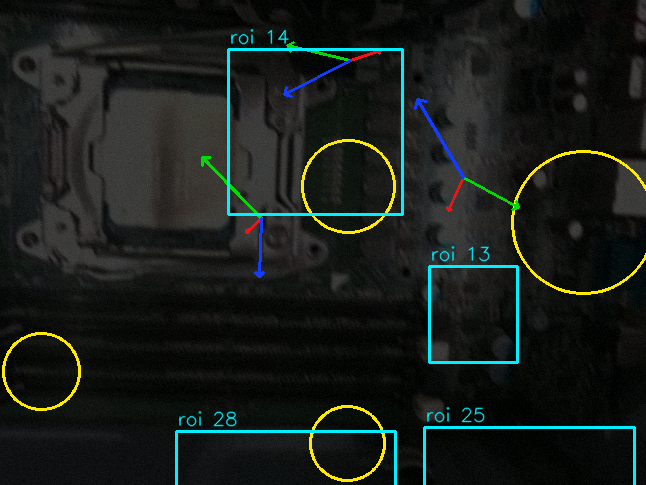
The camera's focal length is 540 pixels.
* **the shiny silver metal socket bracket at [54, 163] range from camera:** 180 millimetres.
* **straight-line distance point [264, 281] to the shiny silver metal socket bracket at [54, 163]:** 78 millimetres.
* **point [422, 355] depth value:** 180 millimetres.
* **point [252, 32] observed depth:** 180 millimetres.
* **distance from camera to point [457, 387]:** 197 millimetres.
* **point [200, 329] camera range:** 190 millimetres.
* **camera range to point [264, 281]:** 190 millimetres.
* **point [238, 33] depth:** 180 millimetres.
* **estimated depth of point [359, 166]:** 188 millimetres.
